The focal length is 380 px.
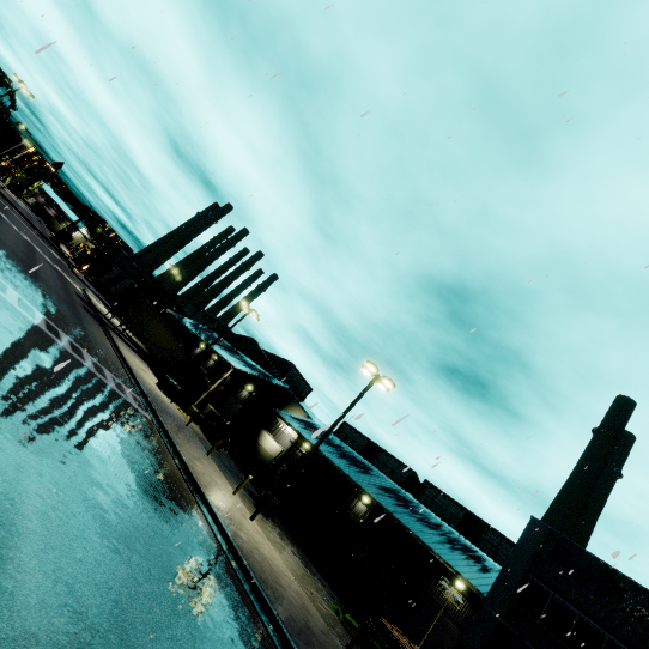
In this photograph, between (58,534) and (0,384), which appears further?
(0,384)

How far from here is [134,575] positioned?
761 centimetres

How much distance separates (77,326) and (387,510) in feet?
75.7

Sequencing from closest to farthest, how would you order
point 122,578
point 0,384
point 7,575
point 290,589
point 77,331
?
1. point 7,575
2. point 122,578
3. point 0,384
4. point 290,589
5. point 77,331

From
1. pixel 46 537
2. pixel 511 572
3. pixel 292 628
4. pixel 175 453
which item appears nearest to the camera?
pixel 46 537

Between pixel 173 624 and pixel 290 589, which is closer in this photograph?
pixel 173 624

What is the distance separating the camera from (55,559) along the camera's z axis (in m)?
6.14

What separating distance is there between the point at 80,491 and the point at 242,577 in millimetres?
6365

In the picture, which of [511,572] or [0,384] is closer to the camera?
[0,384]

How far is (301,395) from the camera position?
4530cm

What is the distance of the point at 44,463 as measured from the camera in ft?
26.5

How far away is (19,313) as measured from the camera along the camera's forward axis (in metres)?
15.6

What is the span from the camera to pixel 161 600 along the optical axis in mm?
7681

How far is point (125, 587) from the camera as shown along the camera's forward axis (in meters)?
7.06

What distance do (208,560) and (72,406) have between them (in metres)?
6.10

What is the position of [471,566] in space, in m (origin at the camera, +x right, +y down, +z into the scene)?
(8.96, 14.56, 23.81)

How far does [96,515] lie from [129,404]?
11984mm

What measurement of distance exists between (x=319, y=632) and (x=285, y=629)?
3.48 m

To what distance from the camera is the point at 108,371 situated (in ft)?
69.2

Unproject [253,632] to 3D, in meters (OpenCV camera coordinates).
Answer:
(-1.72, 7.55, 10.02)

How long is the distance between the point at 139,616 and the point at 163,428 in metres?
14.3

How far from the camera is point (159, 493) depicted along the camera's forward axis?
40.8ft

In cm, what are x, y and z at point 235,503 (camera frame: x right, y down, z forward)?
(-431, 870, 1961)
